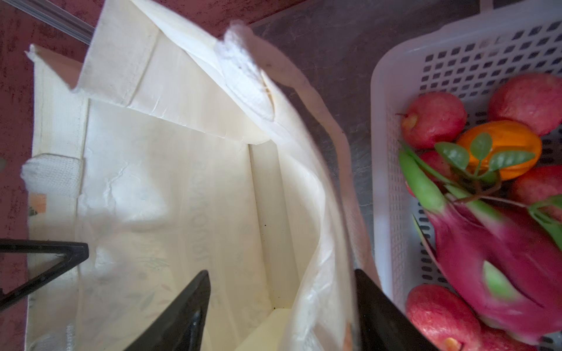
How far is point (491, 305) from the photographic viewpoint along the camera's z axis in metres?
0.16

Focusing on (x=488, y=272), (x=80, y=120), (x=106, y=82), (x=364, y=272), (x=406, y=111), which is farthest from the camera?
(x=406, y=111)

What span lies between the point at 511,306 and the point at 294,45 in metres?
0.43

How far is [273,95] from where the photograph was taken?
0.255 feet

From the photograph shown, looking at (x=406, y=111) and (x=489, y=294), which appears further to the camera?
(x=406, y=111)

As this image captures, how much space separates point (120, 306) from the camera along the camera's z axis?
20.5 cm

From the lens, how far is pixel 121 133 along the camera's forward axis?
0.694 feet

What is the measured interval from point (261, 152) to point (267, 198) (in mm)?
75

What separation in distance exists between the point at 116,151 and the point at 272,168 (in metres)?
0.20

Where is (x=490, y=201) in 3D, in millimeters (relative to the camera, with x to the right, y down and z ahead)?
(189, 26, 175)

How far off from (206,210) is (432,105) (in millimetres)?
306

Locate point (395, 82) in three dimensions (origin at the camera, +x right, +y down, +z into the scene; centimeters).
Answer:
(12.8, -9.0, 21.4)

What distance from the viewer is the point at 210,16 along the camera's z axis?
45.8 centimetres

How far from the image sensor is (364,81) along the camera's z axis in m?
0.31

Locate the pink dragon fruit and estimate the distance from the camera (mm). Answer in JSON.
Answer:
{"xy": [502, 268], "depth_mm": 156}

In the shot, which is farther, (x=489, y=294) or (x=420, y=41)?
(x=420, y=41)

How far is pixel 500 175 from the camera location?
18.5 cm

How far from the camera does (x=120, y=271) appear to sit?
8.33 inches
